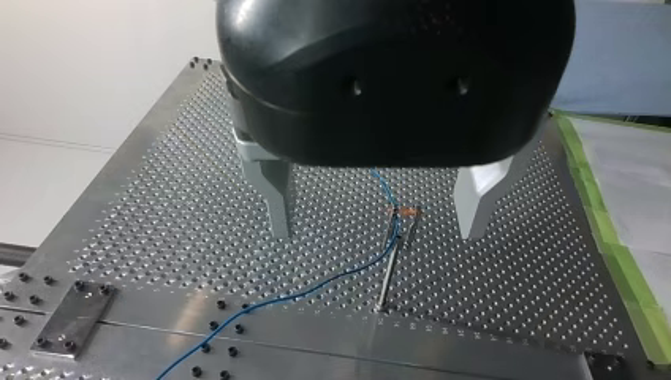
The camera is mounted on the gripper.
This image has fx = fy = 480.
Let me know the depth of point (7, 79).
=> 172.0 cm
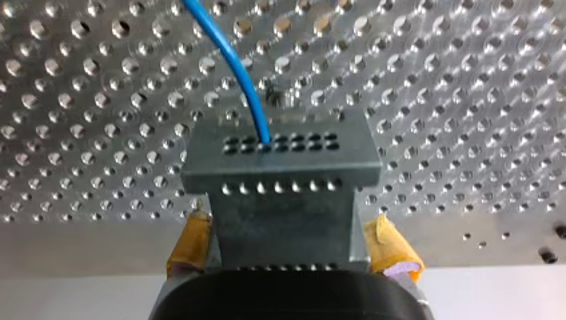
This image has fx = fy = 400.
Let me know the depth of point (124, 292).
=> 34.1 cm
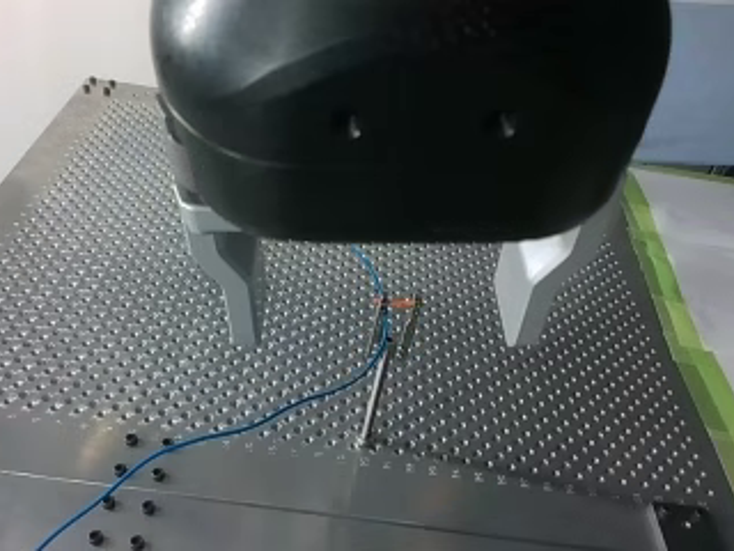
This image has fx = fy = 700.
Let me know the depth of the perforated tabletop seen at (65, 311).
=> 67.9 cm
